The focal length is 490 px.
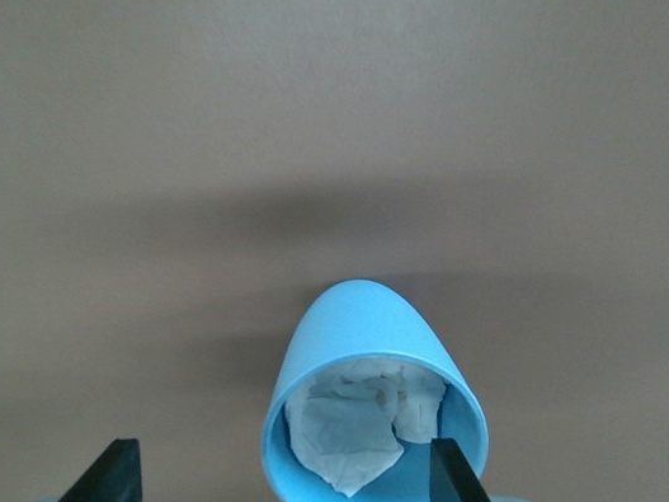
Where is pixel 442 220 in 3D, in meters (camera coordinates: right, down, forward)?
(0.055, -0.015, 0.253)

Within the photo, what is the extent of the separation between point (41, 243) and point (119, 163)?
0.207 feet

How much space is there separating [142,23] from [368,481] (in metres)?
0.225

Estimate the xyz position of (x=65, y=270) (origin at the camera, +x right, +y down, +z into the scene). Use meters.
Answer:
(-0.144, 0.010, 0.257)

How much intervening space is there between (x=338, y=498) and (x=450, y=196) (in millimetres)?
149

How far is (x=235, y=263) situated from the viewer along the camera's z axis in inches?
10.17

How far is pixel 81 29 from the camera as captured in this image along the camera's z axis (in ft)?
0.735

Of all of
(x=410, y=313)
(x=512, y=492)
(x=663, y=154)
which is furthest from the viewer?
(x=512, y=492)

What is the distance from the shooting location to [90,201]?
247 millimetres

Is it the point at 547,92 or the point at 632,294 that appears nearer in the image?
the point at 547,92

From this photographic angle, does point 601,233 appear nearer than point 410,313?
No

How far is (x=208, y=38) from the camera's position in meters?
0.227

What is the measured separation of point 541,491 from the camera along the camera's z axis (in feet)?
1.000

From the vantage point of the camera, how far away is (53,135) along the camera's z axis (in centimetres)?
23.7

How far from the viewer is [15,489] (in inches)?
11.78

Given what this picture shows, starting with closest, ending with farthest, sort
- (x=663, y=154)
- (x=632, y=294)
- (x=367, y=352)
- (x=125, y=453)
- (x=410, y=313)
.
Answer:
1. (x=125, y=453)
2. (x=367, y=352)
3. (x=410, y=313)
4. (x=663, y=154)
5. (x=632, y=294)

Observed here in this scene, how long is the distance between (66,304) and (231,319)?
0.299 ft

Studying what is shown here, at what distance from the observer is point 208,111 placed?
236 mm

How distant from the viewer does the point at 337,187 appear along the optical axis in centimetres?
24.8

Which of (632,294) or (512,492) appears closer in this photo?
(632,294)

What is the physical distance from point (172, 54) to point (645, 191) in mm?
241

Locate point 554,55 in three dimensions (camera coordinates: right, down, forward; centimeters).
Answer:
(10.1, -9.0, 23.2)

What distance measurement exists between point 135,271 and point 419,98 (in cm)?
17.0
